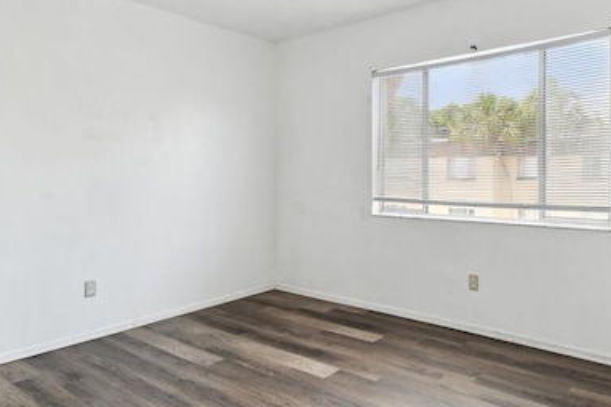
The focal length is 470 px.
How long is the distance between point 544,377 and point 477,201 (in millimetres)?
1293

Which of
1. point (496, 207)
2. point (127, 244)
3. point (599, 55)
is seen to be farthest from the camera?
point (127, 244)

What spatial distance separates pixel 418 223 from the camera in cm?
376

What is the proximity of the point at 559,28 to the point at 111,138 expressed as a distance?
3.34 meters

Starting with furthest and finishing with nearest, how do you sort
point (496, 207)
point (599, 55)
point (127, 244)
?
point (127, 244) > point (496, 207) > point (599, 55)

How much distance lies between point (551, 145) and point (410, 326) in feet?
5.73

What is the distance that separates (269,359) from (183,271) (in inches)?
57.4

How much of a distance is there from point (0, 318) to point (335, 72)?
10.1 ft

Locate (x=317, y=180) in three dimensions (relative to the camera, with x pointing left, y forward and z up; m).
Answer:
(-0.14, 4.54, 0.23)

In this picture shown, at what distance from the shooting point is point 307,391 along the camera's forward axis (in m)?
2.68

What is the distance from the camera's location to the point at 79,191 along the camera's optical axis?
12.1 ft

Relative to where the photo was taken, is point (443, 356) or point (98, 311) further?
point (98, 311)

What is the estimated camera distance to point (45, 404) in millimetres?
2744

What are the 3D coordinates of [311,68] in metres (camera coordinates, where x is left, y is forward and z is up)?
(-0.08, 4.54, 1.33)

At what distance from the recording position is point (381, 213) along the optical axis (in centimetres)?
408

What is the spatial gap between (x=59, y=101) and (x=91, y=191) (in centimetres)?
67

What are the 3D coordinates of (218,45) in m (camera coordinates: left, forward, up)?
(0.78, 4.43, 1.48)

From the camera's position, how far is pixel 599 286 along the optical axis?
8.99 ft

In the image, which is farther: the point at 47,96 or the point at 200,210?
the point at 200,210

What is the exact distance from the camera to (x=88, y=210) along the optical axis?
3728 mm

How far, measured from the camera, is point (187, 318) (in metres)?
4.19

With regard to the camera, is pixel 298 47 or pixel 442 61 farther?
pixel 298 47

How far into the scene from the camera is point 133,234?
157 inches
